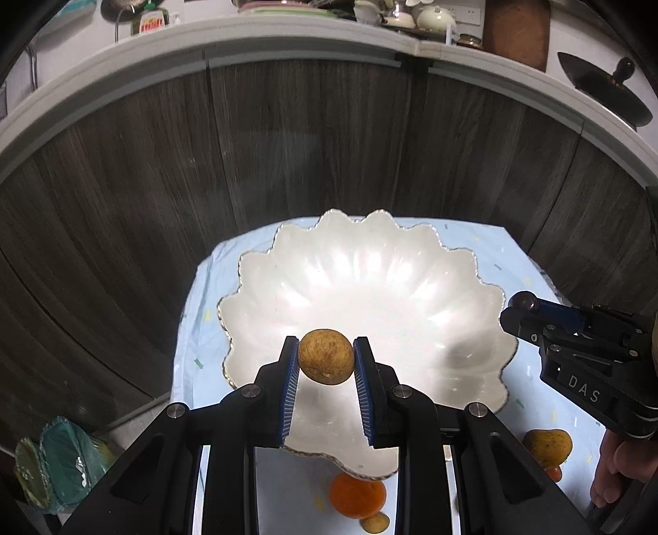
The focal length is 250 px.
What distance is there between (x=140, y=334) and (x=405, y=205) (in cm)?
71.3

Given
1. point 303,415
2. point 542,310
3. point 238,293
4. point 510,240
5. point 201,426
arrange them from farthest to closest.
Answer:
point 510,240 > point 238,293 > point 303,415 > point 542,310 > point 201,426

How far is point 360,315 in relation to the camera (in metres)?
0.28

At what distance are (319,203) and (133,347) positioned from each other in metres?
0.50

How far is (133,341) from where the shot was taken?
15.44 inches

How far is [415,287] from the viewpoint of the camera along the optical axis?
30.3 cm

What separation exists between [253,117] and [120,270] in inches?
12.46

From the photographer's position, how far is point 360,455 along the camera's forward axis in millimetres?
154

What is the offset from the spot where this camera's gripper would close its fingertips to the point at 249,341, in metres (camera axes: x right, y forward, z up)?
(-0.069, 0.087, -0.021)

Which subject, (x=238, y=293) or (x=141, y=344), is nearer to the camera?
(x=238, y=293)

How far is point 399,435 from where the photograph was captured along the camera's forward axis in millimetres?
61

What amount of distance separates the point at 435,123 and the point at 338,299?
0.46m

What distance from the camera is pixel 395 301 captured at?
29.7 cm

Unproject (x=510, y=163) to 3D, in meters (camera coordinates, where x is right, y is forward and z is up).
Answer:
(0.360, 0.360, 0.227)

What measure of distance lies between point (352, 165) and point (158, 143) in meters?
0.38

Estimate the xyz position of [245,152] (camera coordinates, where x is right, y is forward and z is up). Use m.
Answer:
(-0.124, 0.339, 0.195)

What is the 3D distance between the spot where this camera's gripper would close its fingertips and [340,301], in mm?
166

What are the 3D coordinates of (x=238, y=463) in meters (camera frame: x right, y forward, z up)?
(-0.020, 0.045, -0.043)

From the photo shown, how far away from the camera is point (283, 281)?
0.28 meters

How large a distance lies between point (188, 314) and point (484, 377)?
1.085 feet

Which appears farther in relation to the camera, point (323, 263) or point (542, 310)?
point (323, 263)

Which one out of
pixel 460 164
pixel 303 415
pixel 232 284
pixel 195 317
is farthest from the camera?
pixel 460 164

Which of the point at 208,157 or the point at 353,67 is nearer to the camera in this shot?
the point at 208,157

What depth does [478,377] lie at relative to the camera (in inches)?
7.90

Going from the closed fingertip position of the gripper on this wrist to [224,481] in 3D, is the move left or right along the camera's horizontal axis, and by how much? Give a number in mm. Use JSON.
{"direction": "left", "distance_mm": 22}

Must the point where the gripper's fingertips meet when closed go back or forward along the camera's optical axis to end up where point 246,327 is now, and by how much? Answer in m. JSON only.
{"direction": "forward", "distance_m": 0.093}

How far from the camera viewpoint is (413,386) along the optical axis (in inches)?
8.86
